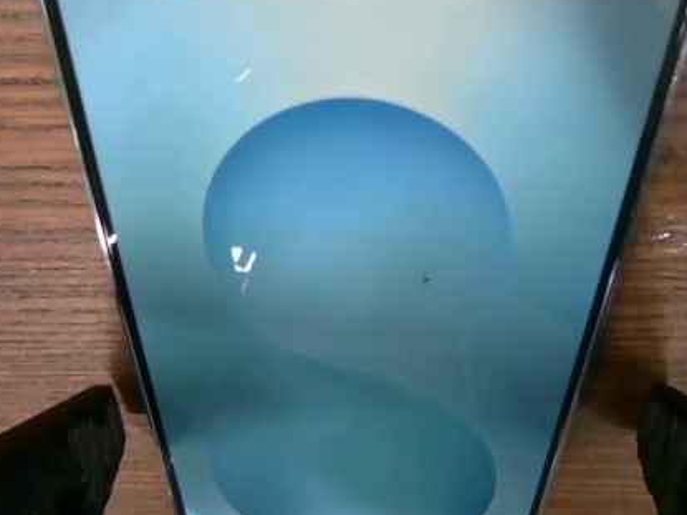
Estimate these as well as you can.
The straight-line distance between the gripper tips and the phone is 5.8 cm.
